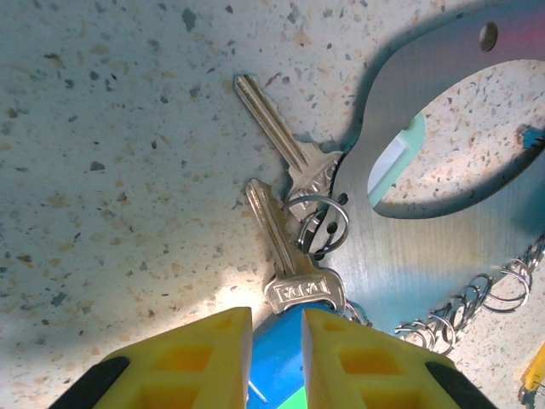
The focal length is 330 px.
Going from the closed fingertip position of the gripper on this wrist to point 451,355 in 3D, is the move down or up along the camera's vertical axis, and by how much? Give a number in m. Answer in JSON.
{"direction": "down", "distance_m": 0.049}

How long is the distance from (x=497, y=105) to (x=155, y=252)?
139 millimetres

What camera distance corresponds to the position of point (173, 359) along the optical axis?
2.81 inches

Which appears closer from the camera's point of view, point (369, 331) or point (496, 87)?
point (369, 331)

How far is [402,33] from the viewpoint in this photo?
10.1 cm

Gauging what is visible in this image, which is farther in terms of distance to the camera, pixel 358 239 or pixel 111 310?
pixel 358 239

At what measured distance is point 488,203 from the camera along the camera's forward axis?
14.9 centimetres

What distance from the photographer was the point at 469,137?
130mm

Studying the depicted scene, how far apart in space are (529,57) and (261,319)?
0.143 m

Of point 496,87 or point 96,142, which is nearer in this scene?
point 96,142

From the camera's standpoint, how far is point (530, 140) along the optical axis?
0.481ft

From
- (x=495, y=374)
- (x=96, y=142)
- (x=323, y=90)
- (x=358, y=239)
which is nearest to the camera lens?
(x=96, y=142)

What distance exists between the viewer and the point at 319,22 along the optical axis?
89 millimetres

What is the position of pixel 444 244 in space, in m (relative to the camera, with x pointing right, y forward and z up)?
(0.075, 0.144, -0.018)

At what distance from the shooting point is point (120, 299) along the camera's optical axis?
0.088 m

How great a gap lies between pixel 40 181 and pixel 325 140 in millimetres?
75

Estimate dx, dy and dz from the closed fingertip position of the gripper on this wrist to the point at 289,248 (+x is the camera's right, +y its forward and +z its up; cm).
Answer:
(0.4, 1.0, 2.1)

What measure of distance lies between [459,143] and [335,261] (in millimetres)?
68

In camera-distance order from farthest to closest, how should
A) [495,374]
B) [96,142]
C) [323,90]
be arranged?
[495,374], [323,90], [96,142]

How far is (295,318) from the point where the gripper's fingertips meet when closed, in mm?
17

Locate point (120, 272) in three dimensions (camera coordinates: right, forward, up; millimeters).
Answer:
(-40, 86, -18)

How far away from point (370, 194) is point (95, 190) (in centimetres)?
8.5

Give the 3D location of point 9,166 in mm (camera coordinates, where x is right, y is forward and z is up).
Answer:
(-55, 69, 8)

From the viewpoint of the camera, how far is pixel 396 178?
11.8 centimetres

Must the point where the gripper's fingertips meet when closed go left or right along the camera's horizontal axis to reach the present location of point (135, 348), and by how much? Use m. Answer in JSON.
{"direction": "left", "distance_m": 0.030}

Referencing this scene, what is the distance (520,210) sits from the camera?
0.162 m
